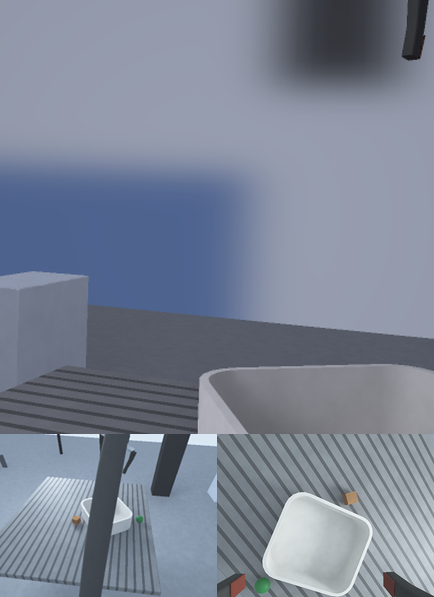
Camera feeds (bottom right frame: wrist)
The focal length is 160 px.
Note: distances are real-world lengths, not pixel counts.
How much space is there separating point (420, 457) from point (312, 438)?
0.365 metres

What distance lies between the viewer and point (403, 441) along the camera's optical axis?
517 millimetres

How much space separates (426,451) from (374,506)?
264mm

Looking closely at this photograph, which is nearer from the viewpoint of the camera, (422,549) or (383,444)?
(383,444)

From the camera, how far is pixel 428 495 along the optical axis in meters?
0.547

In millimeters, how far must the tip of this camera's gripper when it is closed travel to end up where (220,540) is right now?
392

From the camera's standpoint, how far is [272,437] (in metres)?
0.430

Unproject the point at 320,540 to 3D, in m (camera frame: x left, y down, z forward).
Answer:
(0.016, 0.074, 0.469)

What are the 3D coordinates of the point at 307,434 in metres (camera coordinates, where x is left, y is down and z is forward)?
(0.050, -0.228, 0.450)

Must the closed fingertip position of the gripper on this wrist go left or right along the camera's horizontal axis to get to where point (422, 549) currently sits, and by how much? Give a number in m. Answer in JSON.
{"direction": "right", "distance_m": 0.344}

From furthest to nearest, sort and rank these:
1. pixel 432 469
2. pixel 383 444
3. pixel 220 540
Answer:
pixel 432 469 → pixel 383 444 → pixel 220 540

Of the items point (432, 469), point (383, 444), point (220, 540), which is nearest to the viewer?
point (220, 540)

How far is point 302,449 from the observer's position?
0.449 metres

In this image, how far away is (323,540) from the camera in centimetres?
47.1

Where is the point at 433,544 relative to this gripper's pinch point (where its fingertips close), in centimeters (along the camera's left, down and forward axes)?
(-38.8, 5.0, 43.6)

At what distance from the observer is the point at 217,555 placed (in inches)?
16.33

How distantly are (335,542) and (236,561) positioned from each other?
275 millimetres

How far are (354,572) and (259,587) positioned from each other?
245 mm

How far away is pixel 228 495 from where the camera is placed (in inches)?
16.29

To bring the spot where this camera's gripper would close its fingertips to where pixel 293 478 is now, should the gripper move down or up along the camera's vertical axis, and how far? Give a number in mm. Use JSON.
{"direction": "up", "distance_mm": 155}

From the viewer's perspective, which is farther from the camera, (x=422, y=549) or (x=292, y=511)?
(x=422, y=549)

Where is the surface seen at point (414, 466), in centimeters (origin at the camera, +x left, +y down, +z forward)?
(-29.7, -16.2, 53.0)

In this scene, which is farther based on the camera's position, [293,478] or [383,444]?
[383,444]

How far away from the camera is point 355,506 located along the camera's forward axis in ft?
1.613

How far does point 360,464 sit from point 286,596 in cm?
44.6

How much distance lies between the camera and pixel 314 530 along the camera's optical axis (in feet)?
1.523

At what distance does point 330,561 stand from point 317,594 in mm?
108
